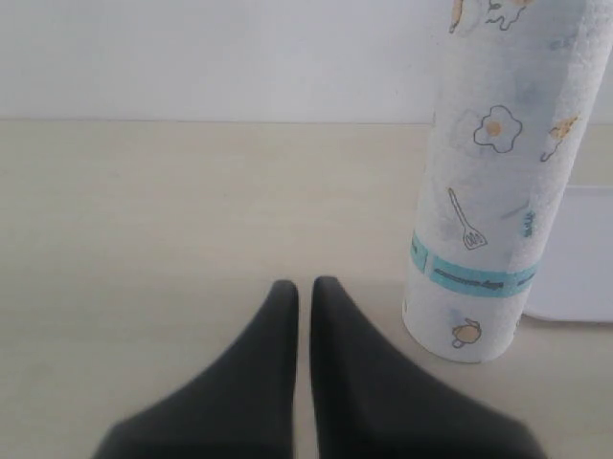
The gripper's remaining advance to be level with the tray at x=579, y=259 is twenty-eight centimetres.
In this image, the tray at x=579, y=259 sits on the gripper's right.
